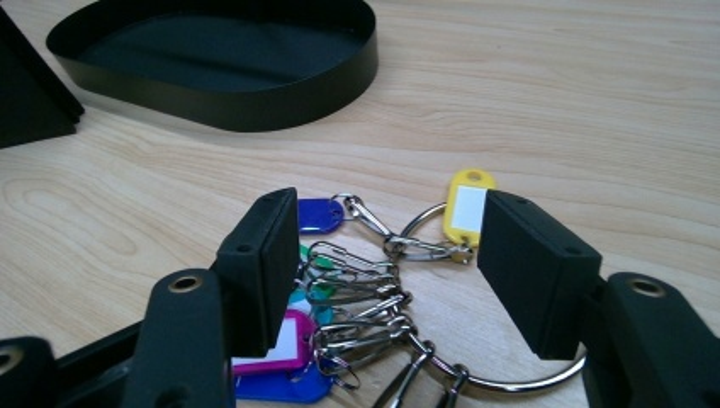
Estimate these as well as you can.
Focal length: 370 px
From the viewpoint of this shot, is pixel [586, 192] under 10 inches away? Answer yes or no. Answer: yes
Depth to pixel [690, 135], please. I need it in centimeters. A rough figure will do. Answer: 20 centimeters
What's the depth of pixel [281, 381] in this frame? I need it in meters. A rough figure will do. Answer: 0.13 meters
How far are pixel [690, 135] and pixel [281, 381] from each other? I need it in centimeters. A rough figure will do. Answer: 24 centimeters
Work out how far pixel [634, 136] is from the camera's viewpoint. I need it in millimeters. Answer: 203 millimeters
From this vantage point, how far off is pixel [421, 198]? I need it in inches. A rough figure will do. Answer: 7 inches
